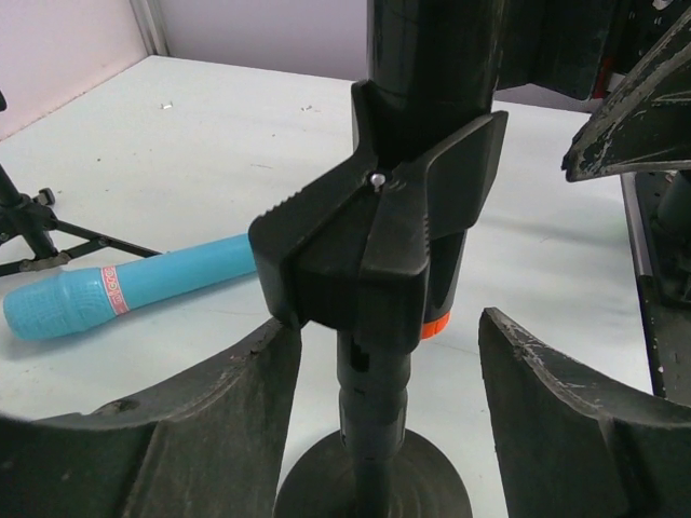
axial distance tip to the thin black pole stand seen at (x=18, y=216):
16.4 centimeters
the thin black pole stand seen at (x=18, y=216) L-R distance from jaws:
Left: 27.8 centimeters
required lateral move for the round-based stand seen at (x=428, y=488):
Right
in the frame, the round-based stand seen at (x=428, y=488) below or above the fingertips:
Below
